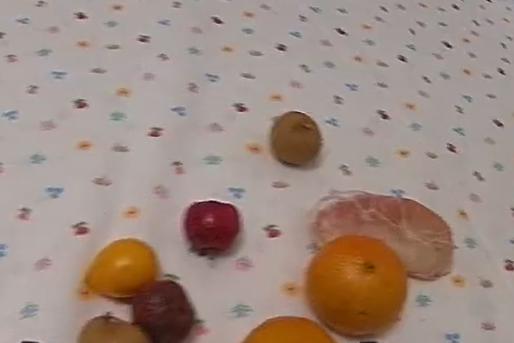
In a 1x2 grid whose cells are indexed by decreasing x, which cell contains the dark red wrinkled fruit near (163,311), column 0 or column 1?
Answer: Column 1
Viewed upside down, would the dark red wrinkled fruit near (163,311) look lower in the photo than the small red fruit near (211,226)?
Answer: No
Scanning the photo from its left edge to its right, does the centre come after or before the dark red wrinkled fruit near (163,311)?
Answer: After
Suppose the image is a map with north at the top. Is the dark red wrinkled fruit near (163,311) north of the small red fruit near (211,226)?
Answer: No
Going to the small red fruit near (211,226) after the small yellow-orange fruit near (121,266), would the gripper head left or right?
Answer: Right
